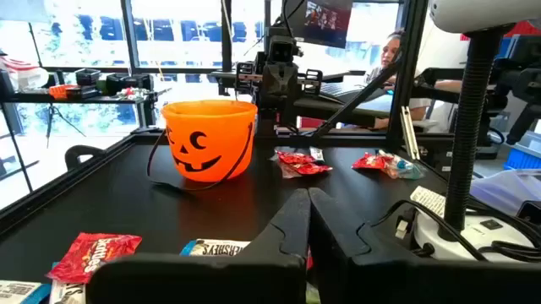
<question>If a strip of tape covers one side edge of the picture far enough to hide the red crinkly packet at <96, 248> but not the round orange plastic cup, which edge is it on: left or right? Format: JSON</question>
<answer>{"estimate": "left"}</answer>
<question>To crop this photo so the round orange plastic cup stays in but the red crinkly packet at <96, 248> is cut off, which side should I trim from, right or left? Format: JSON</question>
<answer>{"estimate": "left"}</answer>
